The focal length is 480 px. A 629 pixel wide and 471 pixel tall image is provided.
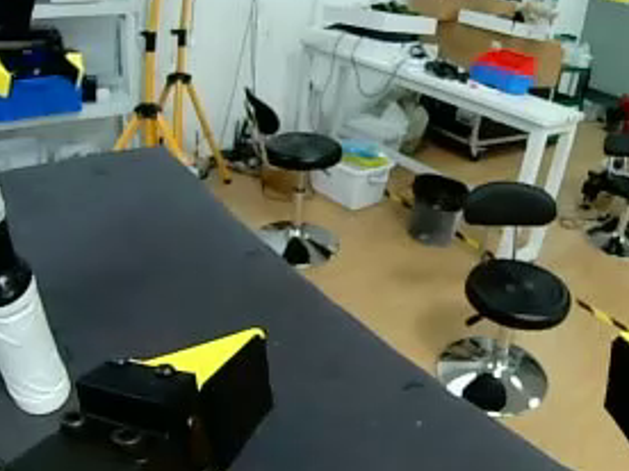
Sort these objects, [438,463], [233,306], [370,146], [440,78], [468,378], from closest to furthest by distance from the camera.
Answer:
1. [438,463]
2. [233,306]
3. [468,378]
4. [440,78]
5. [370,146]

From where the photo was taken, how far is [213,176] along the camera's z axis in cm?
268.1

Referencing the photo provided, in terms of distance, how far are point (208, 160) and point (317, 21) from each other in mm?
1070

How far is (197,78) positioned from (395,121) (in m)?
1.266

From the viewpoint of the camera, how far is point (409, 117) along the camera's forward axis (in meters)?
3.043

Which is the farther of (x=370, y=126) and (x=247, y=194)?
(x=370, y=126)

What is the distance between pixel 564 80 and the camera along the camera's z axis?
360.1cm

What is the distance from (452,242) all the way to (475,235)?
16.6 centimetres

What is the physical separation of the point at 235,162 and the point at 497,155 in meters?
1.961

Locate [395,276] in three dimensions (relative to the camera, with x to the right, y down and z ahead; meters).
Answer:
(0.332, 0.171, 1.975)

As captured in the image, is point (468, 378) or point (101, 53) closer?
point (468, 378)

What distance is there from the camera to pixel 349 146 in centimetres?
265.6

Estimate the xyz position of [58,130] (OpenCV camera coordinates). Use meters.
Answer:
(-1.273, -0.441, 2.055)

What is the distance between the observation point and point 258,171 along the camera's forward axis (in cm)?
275.5

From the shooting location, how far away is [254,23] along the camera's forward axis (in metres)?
2.530

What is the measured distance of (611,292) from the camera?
6.194 feet

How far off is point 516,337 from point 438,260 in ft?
1.821

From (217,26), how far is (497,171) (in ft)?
6.821

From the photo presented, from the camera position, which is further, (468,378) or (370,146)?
(370,146)

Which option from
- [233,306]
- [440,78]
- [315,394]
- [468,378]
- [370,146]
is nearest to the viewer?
[315,394]

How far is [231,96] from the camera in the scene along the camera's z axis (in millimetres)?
2687

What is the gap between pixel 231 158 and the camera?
284.6 centimetres

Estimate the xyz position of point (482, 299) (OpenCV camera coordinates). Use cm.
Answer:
(44.8, 18.1, 124.5)
